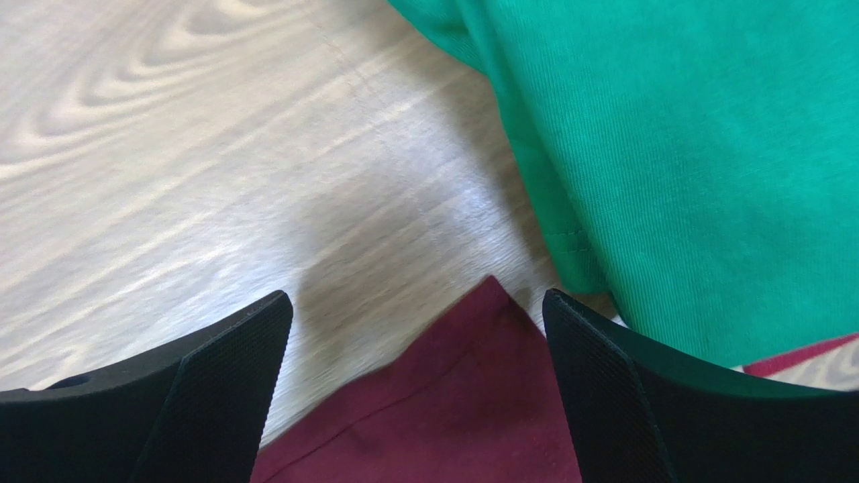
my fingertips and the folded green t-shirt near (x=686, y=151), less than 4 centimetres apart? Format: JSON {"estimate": false}
